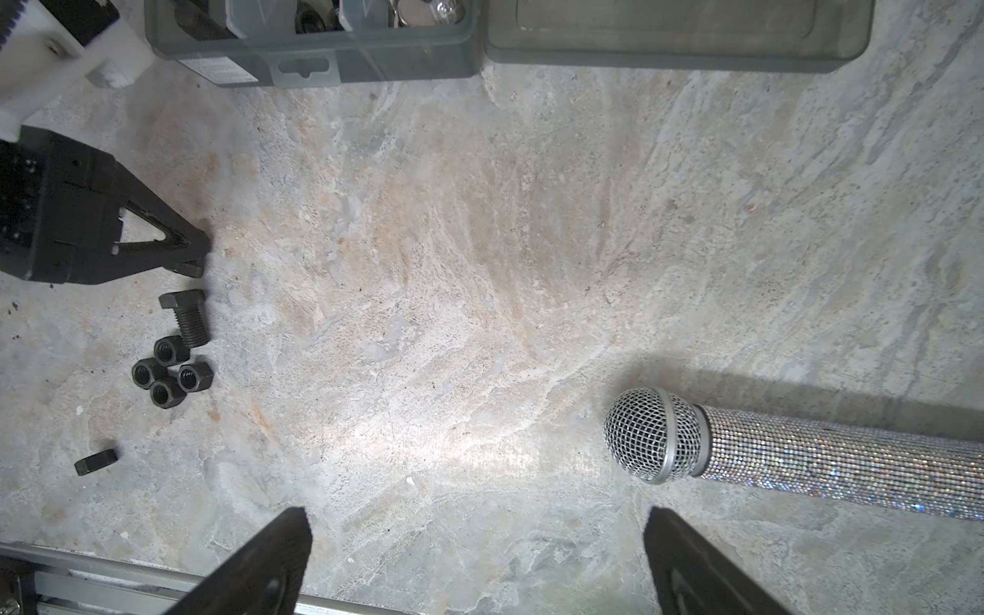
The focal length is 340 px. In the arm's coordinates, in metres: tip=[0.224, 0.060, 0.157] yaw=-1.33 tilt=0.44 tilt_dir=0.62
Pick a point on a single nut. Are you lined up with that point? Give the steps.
Single nut: at (96, 462)
Where the gripper would land: (509, 393)
Offset right in the picture ≈ -0.341 m
Offset up in the picture ≈ -0.061 m
Picture right, in the arm's axes = (cos(yaw), sin(yaw)) = (cos(-1.33), sin(-1.33)) = (0.238, -0.971)
Picture up, in the arm's axes = (-sin(yaw), cos(yaw)) = (0.971, 0.238)
Move = offset right × picture right + offset up × picture up = -0.341 × (0.238, -0.971) + (-0.061) × (0.971, 0.238) = (-0.140, 0.317) m
New position = tip + move = (0.224, 0.060) + (-0.140, 0.317) = (0.084, 0.377) m
Length of the move = √((-0.140)² + 0.317²) = 0.347 m
Lined up (within 0.02 m)? 0.347 ≥ 0.02, so no
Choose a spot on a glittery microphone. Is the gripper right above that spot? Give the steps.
Glittery microphone: at (655, 442)
Where the gripper would land: (509, 393)
Offset right in the picture ≈ 0.080 m
Offset up in the picture ≈ -0.009 m
Picture right, in the arm's axes = (cos(yaw), sin(yaw)) = (cos(-1.33), sin(-1.33)) = (0.238, -0.971)
Picture up, in the arm's axes = (-sin(yaw), cos(yaw)) = (0.971, 0.238)
Move = offset right × picture right + offset up × picture up = 0.080 × (0.238, -0.971) + (-0.009) × (0.971, 0.238) = (0.010, -0.080) m
New position = tip + move = (0.224, 0.060) + (0.010, -0.080) = (0.234, -0.020) m
Length of the move = √(0.010² + (-0.080)²) = 0.081 m
Lined up (within 0.02 m)? 0.081 ≥ 0.02, so no
